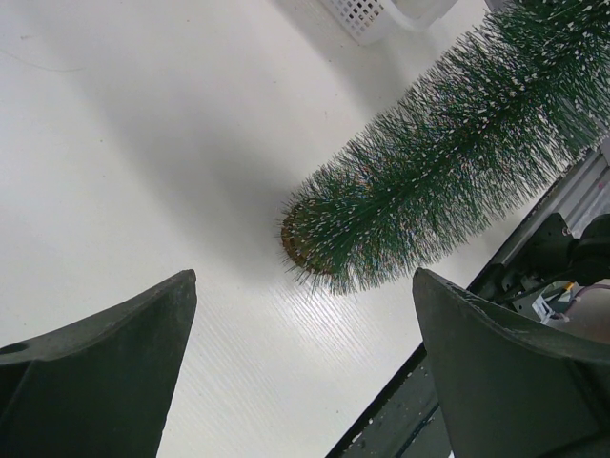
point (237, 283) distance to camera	0.398 metres
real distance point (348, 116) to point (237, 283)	0.259 metres
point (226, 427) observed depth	0.373 metres
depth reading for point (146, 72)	0.389 metres
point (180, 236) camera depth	0.381 metres
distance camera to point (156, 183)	0.378 metres
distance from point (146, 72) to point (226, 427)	0.376 metres
